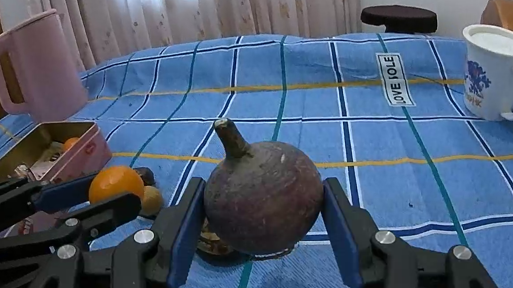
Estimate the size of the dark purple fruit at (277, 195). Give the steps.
Real span ≈ 4.7 cm
Edge pixels: (205, 184), (323, 202)
Apparent span = √((323 − 205)² + (202 − 184)²) = 119 px
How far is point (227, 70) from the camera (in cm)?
42.1
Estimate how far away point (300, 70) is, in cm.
38.4
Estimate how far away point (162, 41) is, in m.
1.199
